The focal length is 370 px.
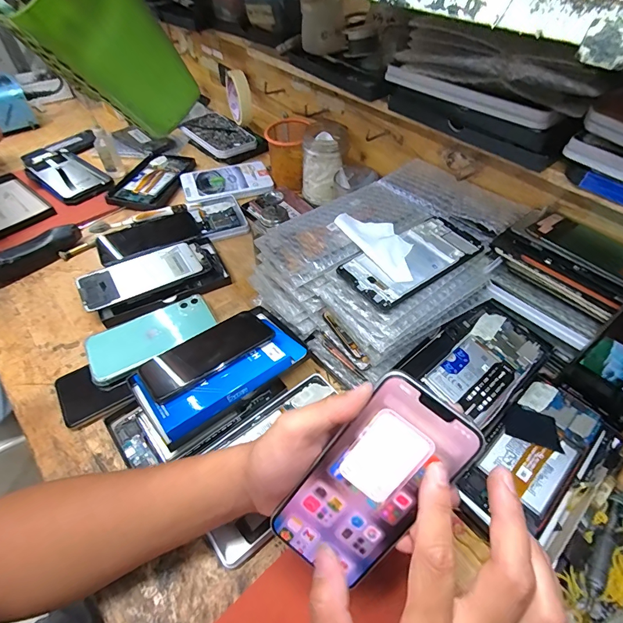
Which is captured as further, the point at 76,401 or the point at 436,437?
the point at 76,401

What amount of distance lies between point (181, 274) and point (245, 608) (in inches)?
15.20

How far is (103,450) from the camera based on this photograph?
38.1 centimetres

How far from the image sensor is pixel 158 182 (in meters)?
0.68

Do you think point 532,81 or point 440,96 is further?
point 440,96

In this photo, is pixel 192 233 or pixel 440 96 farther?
pixel 192 233

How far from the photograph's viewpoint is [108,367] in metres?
0.42

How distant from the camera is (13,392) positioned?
41.9 centimetres

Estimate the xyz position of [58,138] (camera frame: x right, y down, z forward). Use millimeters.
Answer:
(-532, -365, 786)

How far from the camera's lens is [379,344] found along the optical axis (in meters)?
0.35

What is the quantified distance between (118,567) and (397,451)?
228mm

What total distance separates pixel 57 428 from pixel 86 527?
0.16 m

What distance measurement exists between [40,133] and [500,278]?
3.102ft

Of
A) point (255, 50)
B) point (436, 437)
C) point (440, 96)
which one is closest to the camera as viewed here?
point (436, 437)

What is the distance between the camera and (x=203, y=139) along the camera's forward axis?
0.76 meters

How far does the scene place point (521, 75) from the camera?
317 millimetres

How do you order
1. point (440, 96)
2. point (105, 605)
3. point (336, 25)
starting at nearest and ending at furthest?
point (105, 605)
point (440, 96)
point (336, 25)

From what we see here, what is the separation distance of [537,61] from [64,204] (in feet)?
2.25

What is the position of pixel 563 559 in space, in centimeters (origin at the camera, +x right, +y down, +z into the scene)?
(20.6, 20.3, 30.6)

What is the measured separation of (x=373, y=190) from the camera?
47.8cm

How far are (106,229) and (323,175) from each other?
35.1cm

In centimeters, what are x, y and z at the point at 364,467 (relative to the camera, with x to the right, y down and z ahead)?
(3.7, 10.9, 26.1)

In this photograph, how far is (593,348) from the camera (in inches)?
14.53
